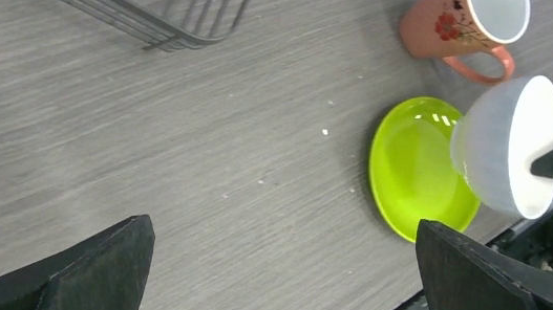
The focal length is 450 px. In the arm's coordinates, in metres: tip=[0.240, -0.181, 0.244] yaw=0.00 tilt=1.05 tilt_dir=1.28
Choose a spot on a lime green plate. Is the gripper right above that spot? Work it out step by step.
Lime green plate: pixel (419, 186)
Where the gripper would land: (153, 219)
Gap right in the image ≈ 0.266 m
Gap up in the image ≈ 0.034 m
Image right, in the arm's axes = (cos(yaw), sin(yaw)) = (cos(0.00), sin(0.00)) = (1.000, 0.000)
Image up, in the arm's axes = (-sin(yaw), cos(yaw)) = (0.000, 1.000)
Move = gap right · image right + gap up · image up = 0.266 · (1.000, 0.000) + 0.034 · (0.000, 1.000) = (0.266, 0.034) m
Goal = tip + move = (0.240, -0.181) + (0.266, 0.034) = (0.506, -0.147) m
Distance to move = √(0.266² + 0.034²) = 0.268 m
Lined up (within 0.02 m)? 0.268 ≥ 0.02, so no
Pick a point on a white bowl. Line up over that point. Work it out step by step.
White bowl: pixel (508, 130)
Where the gripper would land: (153, 219)
Gap right in the image ≈ 0.231 m
Gap up in the image ≈ 0.068 m
Image right, in the arm's axes = (cos(yaw), sin(yaw)) = (cos(0.00), sin(0.00)) = (1.000, 0.000)
Image up, in the arm's axes = (-sin(yaw), cos(yaw)) = (0.000, 1.000)
Move = gap right · image right + gap up · image up = 0.231 · (1.000, 0.000) + 0.068 · (0.000, 1.000) = (0.231, 0.068) m
Goal = tip + move = (0.240, -0.181) + (0.231, 0.068) = (0.471, -0.113) m
Distance to move = √(0.231² + 0.068²) = 0.241 m
Lined up to begin with (within 0.02 m)? 0.241 ≥ 0.02, so no
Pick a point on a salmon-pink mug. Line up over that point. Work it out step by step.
Salmon-pink mug: pixel (468, 17)
Where the gripper would land: (153, 219)
Gap right in the image ≈ 0.235 m
Gap up in the image ≈ 0.172 m
Image right, in the arm's axes = (cos(yaw), sin(yaw)) = (cos(0.00), sin(0.00)) = (1.000, 0.000)
Image up, in the arm's axes = (-sin(yaw), cos(yaw)) = (0.000, 1.000)
Move = gap right · image right + gap up · image up = 0.235 · (1.000, 0.000) + 0.172 · (0.000, 1.000) = (0.235, 0.172) m
Goal = tip + move = (0.240, -0.181) + (0.235, 0.172) = (0.475, -0.009) m
Distance to move = √(0.235² + 0.172²) = 0.291 m
Lined up to begin with (within 0.02 m)? 0.291 ≥ 0.02, so no
